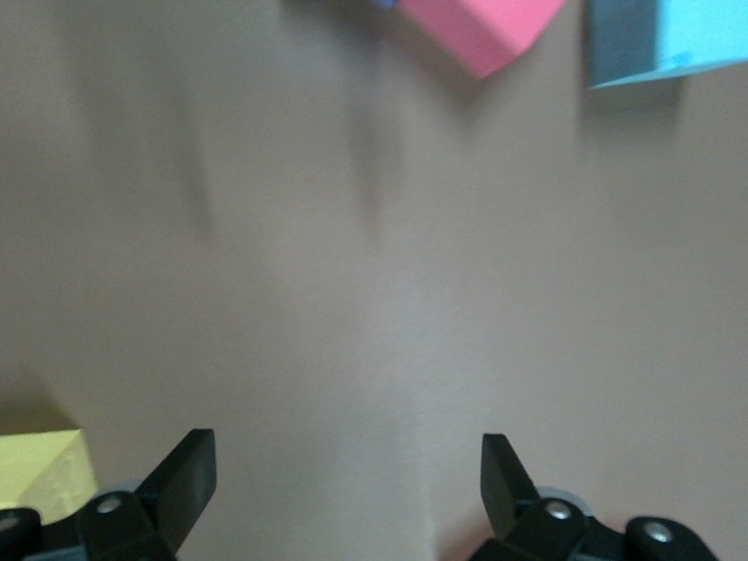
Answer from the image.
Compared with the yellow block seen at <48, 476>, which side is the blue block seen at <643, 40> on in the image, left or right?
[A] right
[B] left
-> [A]
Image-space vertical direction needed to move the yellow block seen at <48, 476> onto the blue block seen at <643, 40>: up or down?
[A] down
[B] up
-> [B]
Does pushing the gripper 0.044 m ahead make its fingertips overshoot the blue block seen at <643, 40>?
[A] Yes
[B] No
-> [B]
